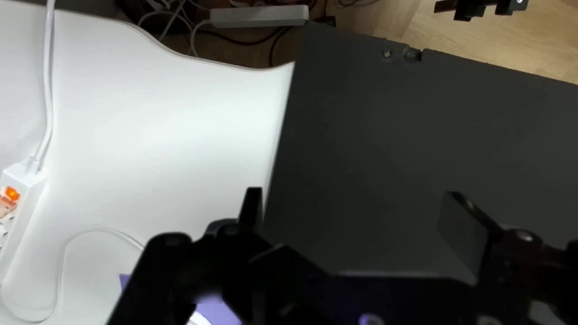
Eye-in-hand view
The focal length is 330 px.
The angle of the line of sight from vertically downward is 23 degrees.
